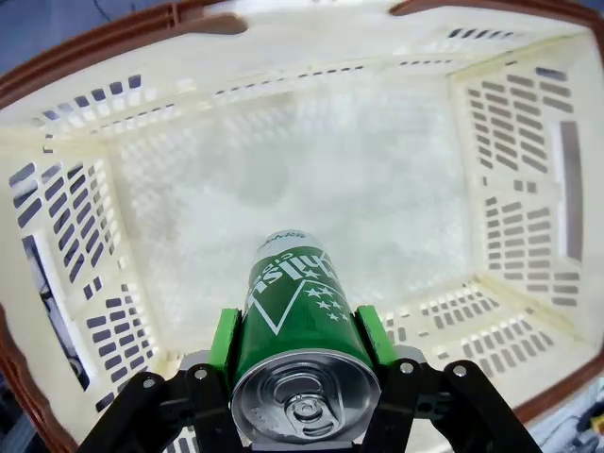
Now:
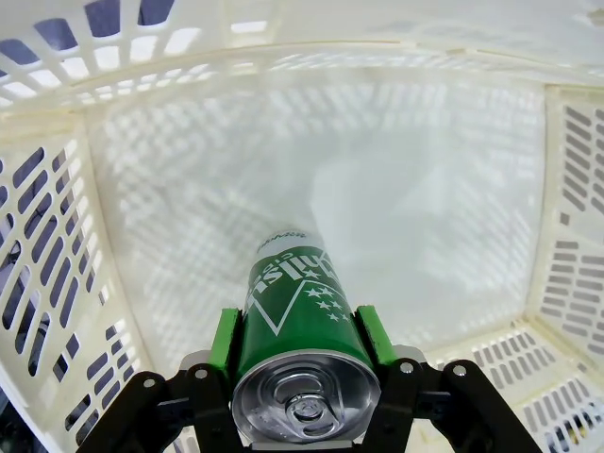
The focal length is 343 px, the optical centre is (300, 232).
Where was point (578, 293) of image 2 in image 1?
[508, 242]
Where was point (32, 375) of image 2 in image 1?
[71, 285]
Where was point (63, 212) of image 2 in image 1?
[94, 204]
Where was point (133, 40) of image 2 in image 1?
[129, 95]
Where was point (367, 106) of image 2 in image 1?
[291, 118]
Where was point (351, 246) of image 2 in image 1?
[295, 220]
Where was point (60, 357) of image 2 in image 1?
[90, 285]
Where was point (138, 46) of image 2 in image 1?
[132, 98]
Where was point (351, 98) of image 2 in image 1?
[279, 115]
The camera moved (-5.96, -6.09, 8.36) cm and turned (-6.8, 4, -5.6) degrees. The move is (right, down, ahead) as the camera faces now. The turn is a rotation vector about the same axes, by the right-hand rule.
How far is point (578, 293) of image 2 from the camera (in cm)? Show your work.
In image 1: (508, 242)
Lens distortion: too large to triangulate
Estimated depth ~ 22.6 cm
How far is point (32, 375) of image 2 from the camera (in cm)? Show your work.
In image 1: (71, 285)
Lens distortion: too large to triangulate
Estimated depth ~ 10.0 cm
